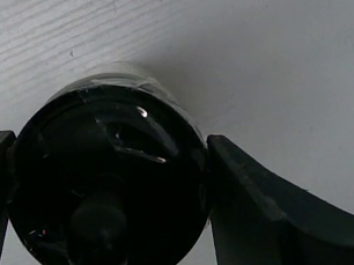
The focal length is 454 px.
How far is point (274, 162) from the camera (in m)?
0.238
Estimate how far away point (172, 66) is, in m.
0.234
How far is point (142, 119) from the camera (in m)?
0.121
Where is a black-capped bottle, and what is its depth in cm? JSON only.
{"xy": [111, 182], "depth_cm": 11.7}
